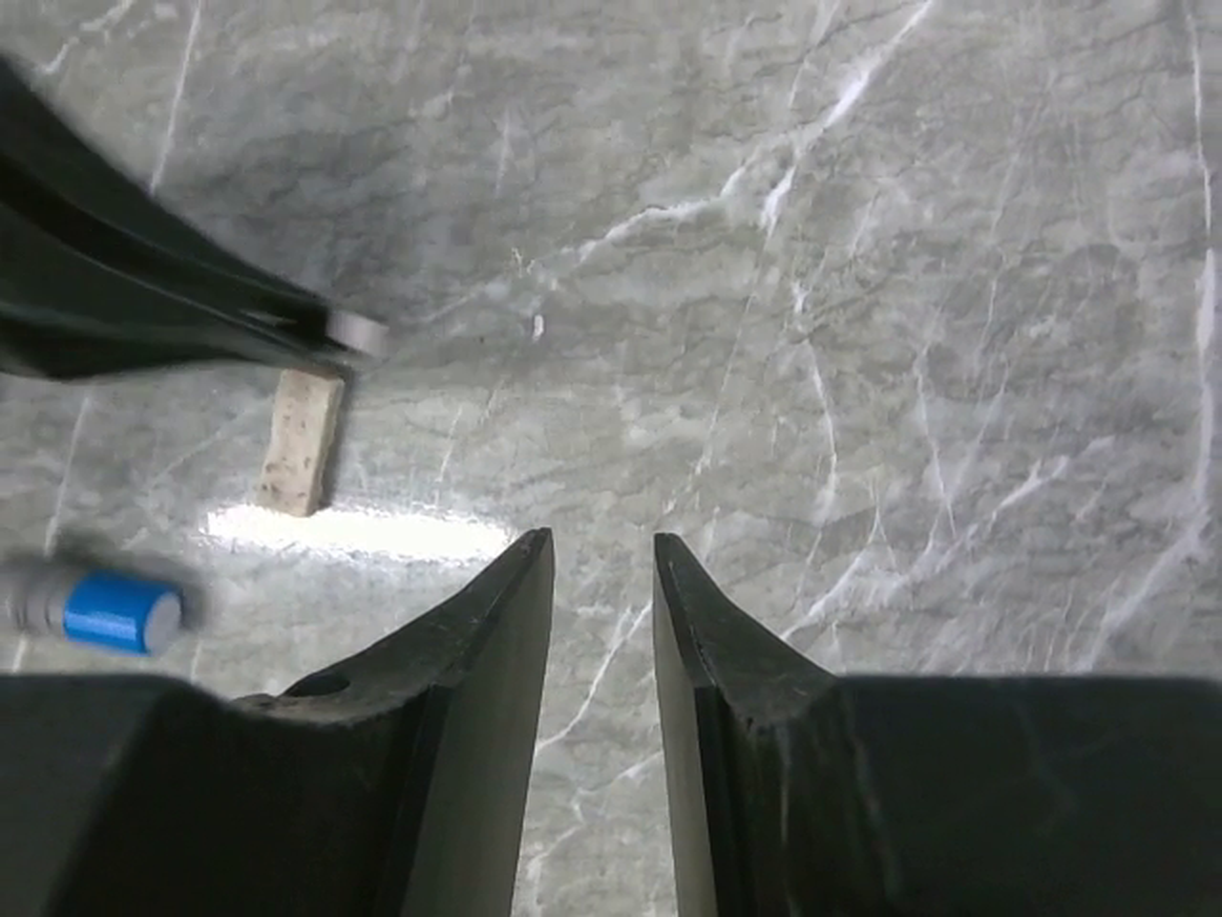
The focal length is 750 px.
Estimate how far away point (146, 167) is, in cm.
27.7
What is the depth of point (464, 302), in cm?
27.1
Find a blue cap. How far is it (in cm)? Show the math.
Location: (117, 612)
Endpoints: (116, 648), (129, 578)
Apparent size = sqrt((129 - 116)**2 + (648 - 578)**2) = 71 px
True size ~ 2.6 cm
Distance = focal length * true size / apparent size = 750 * 2.6 / 71 = 27.5 cm
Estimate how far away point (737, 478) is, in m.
0.269
